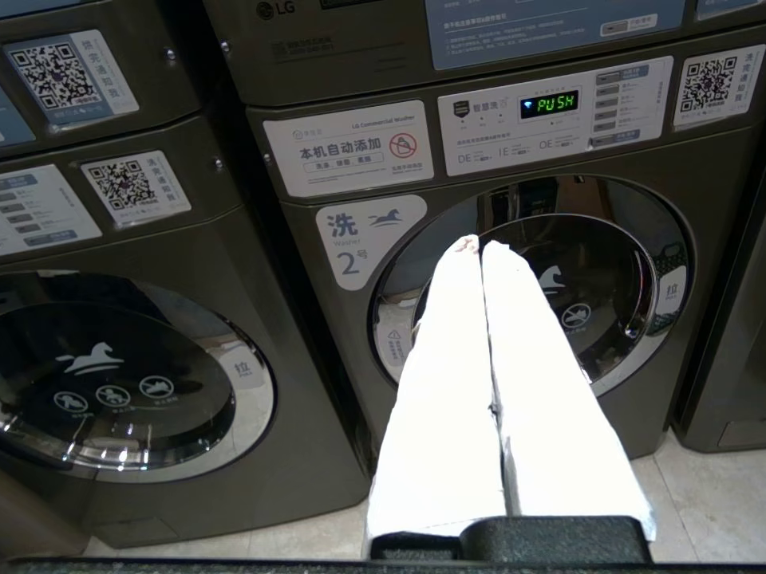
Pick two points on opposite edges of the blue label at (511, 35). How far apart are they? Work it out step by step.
Physical size ~ 23.1 cm
Edge pixels: (429, 35), (637, 35)
Size in pixels = 637 - 429 = 208 px
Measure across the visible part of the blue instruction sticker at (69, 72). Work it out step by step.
Physical size ~ 8.8 cm
Edge pixels: (62, 35), (80, 122)
Size in pixels = sqrt((80 - 62)**2 + (122 - 35)**2) = 89 px
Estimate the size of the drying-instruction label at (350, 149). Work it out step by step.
Physical size ~ 18.8 cm
Edge pixels: (276, 160), (429, 139)
Size in pixels = sqrt((429 - 276)**2 + (160 - 139)**2) = 154 px
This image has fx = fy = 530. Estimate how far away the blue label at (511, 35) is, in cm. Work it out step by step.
Distance from the camera = focal length * physical size / size in pixels = 530 * 23.1 / 208 = 58.9 cm
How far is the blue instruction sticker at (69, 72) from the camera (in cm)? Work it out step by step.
Distance from the camera = focal length * physical size / size in pixels = 530 * 8.8 / 89 = 52.4 cm
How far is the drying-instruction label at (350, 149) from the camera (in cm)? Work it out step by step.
Distance from the camera = focal length * physical size / size in pixels = 530 * 18.8 / 154 = 64.7 cm
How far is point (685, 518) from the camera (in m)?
1.152
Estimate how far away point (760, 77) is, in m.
0.644
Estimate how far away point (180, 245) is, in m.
0.706
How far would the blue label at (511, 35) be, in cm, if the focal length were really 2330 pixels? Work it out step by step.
Distance from the camera = focal length * physical size / size in pixels = 2330 * 23.1 / 208 = 258.8 cm
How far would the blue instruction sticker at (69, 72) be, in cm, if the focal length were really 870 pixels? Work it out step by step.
Distance from the camera = focal length * physical size / size in pixels = 870 * 8.8 / 89 = 86.0 cm
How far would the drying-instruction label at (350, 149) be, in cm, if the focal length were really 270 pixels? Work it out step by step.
Distance from the camera = focal length * physical size / size in pixels = 270 * 18.8 / 154 = 33.0 cm
